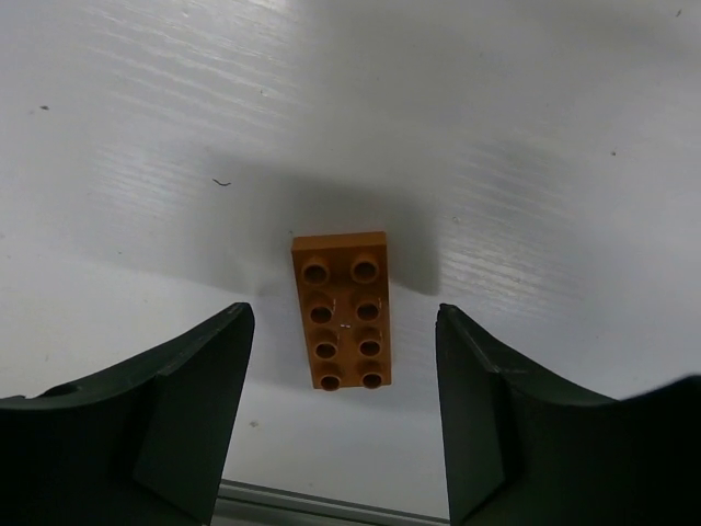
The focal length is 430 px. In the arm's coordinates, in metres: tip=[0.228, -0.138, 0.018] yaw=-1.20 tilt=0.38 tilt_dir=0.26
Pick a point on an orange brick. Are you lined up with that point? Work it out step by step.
Orange brick: pixel (342, 324)
Spot straight below the gripper: (333, 313)
Gap right in the image ≈ 0.003 m
Gap up in the image ≈ -0.006 m
Image right, in the arm's axes = (cos(yaw), sin(yaw)) = (cos(-1.20), sin(-1.20)) = (0.362, -0.932)
Image up, in the arm's axes = (-sin(yaw), cos(yaw)) = (0.932, 0.362)
Move = gap right × image right + gap up × image up = 0.003 × (0.362, -0.932) + (-0.006) × (0.932, 0.362) = (-0.005, -0.005) m
New position = tip + move = (0.228, -0.138) + (-0.005, -0.005) = (0.223, -0.143) m
Length of the move = √((-0.005)² + (-0.005)²) = 0.007 m
Lined up (within 0.02 m)? 0.007 < 0.02, so yes
